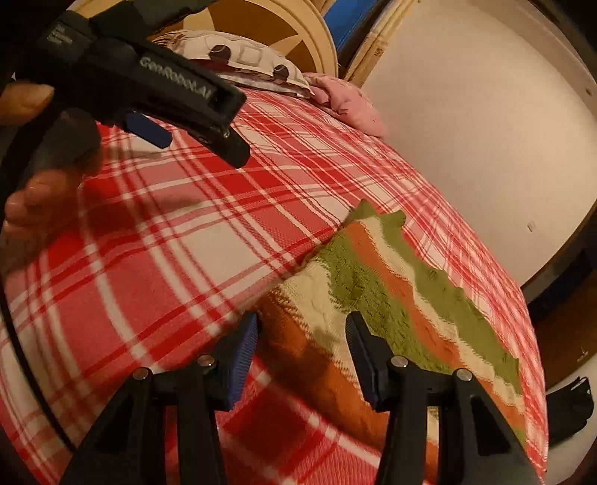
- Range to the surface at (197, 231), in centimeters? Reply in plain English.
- The camera is 15.2 cm from the surface at (197, 231).
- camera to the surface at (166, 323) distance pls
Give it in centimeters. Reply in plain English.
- Maybe 10.3 cm.
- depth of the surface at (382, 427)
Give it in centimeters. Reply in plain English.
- 10.9 cm, roughly.
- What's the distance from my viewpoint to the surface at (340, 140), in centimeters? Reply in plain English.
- Its depth is about 56.6 cm.
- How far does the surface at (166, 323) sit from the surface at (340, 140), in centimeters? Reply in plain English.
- Around 61.0 cm, point to point.
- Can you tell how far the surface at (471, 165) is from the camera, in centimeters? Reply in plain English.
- Roughly 134.8 cm from the viewpoint.
